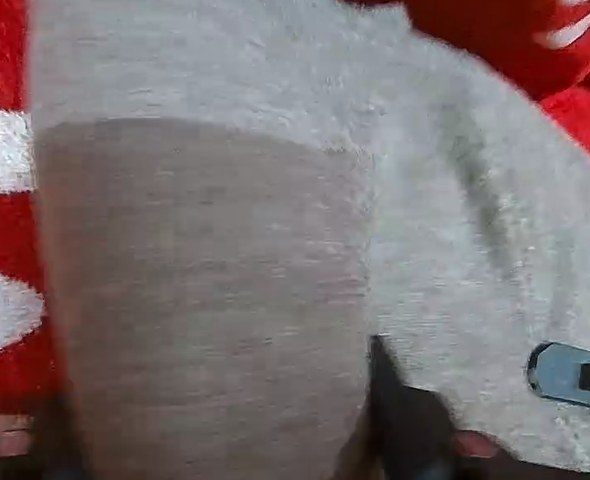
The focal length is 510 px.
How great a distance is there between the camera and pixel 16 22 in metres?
0.137

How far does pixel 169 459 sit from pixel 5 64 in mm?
128

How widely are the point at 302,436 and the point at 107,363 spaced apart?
0.120 ft

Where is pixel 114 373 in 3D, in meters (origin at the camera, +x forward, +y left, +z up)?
(0.079, 0.030, -0.023)

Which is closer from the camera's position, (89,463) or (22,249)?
(89,463)

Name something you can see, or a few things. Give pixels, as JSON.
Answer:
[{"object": "grey sock", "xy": [223, 181]}]

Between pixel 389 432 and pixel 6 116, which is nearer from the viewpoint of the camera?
pixel 389 432

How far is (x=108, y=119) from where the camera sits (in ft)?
0.292

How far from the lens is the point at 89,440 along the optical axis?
7.7 cm

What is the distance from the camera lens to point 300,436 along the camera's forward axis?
8.6cm

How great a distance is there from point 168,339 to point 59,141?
0.147ft

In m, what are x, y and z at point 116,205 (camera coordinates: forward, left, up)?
(0.086, 0.032, 0.006)

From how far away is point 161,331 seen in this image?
8.2 centimetres

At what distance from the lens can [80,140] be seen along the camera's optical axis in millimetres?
89

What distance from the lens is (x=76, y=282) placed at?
8.6 cm

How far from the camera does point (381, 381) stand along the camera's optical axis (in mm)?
102
